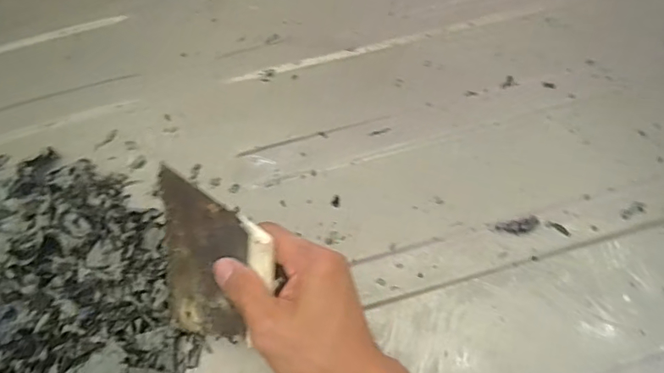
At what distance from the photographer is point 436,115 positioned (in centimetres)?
54.4

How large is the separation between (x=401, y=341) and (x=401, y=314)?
2.3 centimetres

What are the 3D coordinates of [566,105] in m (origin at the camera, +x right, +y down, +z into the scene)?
(0.265, -0.091, 0.541)

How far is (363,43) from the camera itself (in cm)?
60.2

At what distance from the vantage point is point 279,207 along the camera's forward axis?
1.620 ft

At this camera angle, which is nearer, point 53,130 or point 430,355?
point 430,355

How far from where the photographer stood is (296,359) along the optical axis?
0.281 metres

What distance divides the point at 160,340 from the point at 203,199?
171 millimetres

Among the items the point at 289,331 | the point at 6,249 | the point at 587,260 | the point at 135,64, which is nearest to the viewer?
the point at 289,331

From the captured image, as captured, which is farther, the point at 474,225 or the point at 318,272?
the point at 474,225

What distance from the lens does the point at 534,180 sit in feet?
1.641

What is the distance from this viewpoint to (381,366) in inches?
11.40

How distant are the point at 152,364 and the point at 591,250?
422mm

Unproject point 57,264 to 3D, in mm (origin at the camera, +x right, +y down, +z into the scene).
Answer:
(-240, 68, 418)

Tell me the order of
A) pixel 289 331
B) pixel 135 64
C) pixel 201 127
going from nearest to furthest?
pixel 289 331, pixel 201 127, pixel 135 64

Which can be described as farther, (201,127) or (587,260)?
(201,127)

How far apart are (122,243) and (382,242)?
9.75 inches

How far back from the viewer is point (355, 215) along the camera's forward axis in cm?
48.7

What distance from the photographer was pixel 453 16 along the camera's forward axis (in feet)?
2.031

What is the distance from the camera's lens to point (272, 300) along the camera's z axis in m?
0.302

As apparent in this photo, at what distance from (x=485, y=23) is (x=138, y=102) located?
44.2 cm

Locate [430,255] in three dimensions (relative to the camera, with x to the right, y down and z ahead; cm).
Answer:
(9.6, 6.7, 46.7)

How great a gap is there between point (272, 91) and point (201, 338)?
0.289 metres
